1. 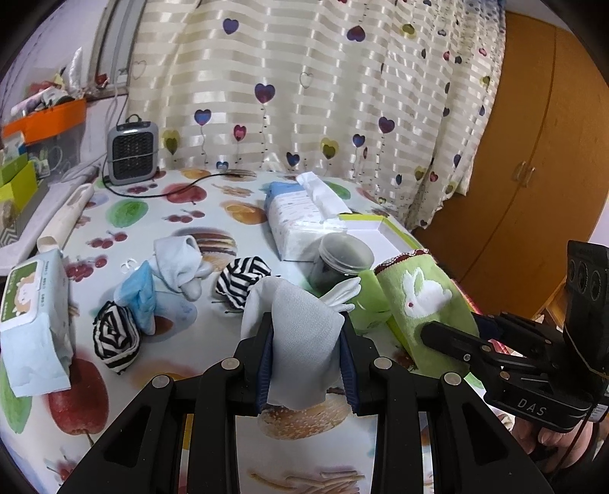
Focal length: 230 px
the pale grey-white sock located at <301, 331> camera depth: 96 mm
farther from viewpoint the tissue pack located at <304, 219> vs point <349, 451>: the tissue pack located at <304, 219>
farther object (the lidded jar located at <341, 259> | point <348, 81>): point <348, 81>
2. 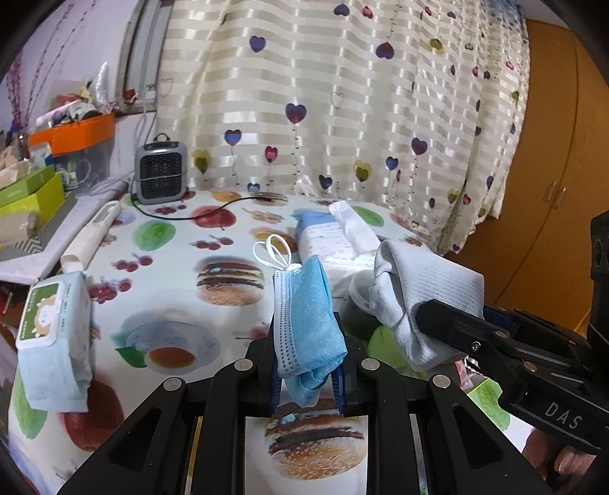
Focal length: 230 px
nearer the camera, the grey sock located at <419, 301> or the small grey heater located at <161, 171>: the grey sock
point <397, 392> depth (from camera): 62 mm
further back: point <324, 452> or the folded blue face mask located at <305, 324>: point <324, 452>
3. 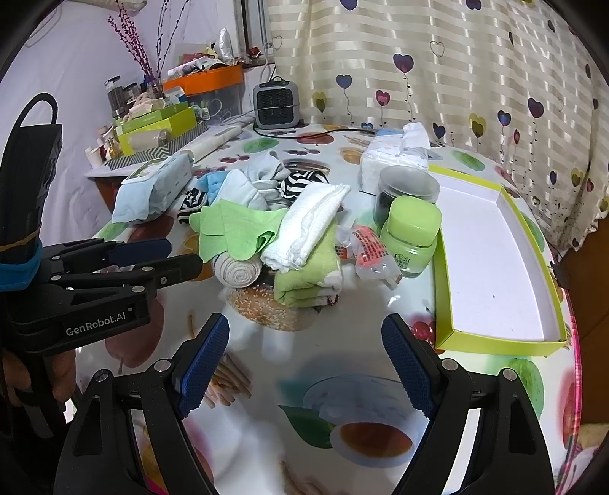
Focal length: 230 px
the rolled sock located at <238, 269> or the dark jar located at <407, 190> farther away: the dark jar
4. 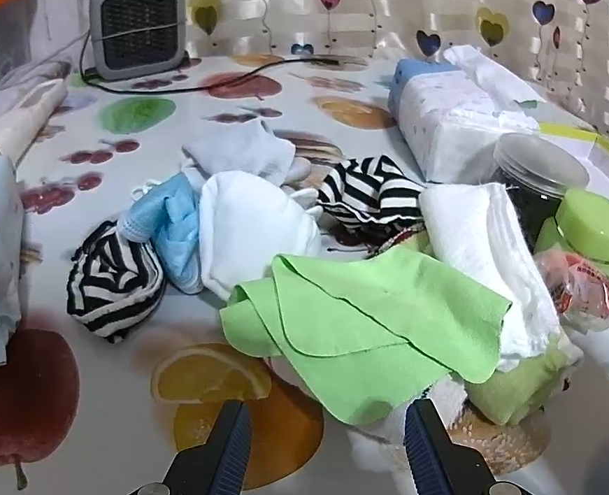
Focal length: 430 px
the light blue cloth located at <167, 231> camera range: 204 mm
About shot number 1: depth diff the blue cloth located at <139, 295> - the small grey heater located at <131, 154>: -186 mm
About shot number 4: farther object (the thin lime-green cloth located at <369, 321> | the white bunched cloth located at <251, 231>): the white bunched cloth
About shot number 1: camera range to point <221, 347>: 207 mm
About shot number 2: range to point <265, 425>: 171 mm
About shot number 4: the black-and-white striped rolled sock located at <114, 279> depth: 201 mm
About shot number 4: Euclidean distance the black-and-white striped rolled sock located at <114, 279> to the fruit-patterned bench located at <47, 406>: 71 mm
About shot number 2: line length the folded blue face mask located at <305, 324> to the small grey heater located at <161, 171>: 479 mm
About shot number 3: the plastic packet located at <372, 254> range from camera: 162 mm
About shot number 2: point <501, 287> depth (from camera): 775 mm
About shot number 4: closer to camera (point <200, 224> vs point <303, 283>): point <303, 283>
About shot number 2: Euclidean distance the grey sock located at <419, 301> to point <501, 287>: 1069 mm
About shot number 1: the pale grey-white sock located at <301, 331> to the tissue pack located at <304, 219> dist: 220 mm
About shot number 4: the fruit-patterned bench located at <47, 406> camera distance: 168 mm
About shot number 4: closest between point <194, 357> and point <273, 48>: point <194, 357>
